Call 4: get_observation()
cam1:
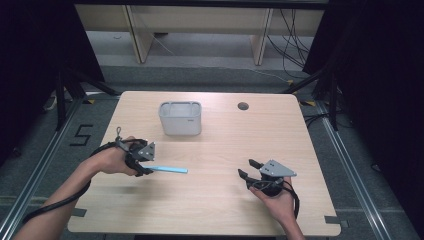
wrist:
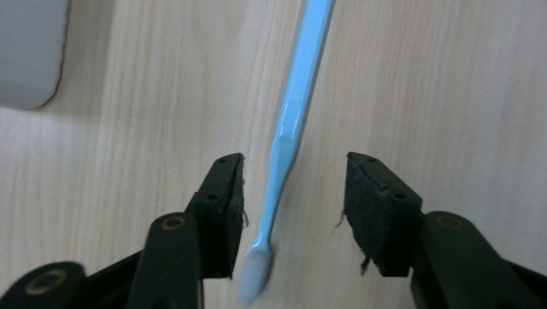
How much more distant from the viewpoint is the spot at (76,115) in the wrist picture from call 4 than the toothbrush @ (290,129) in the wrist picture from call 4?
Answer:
26 millimetres behind.
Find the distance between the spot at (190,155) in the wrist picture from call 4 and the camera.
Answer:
I'd estimate 149 millimetres.
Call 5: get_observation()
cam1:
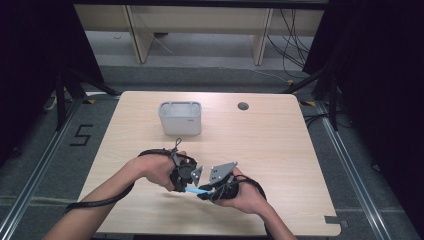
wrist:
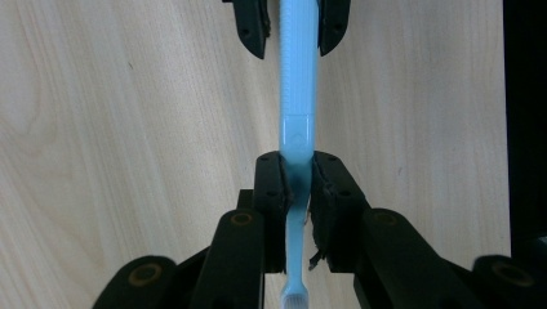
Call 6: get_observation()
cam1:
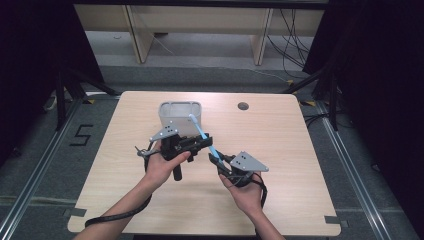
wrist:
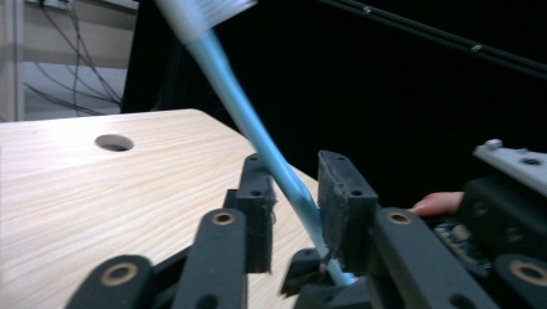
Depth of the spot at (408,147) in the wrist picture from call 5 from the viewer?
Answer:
148 millimetres from the camera.
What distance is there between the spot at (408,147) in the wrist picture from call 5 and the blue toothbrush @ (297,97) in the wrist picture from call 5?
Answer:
Looks like 93 millimetres.
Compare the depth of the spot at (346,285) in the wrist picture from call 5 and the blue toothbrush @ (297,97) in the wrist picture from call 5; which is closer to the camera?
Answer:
The blue toothbrush @ (297,97) in the wrist picture from call 5, I think.
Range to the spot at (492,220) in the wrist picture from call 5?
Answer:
The camera is 154 millimetres from the spot at (492,220) in the wrist picture from call 5.
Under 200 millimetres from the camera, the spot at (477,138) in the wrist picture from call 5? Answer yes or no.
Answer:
Yes
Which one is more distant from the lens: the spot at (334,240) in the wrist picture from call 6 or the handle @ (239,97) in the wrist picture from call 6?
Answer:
The handle @ (239,97) in the wrist picture from call 6 lies farther out.
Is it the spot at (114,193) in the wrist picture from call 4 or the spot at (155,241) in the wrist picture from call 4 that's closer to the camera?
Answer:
That would be the spot at (155,241) in the wrist picture from call 4.
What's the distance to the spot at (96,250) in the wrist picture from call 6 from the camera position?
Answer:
243 millimetres or so.
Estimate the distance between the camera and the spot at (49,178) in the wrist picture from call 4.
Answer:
168 millimetres from the camera.
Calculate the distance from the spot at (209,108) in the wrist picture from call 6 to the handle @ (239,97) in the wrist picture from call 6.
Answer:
Just about 1263 millimetres.
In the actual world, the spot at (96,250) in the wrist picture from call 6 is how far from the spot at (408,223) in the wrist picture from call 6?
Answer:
It's about 266 millimetres.
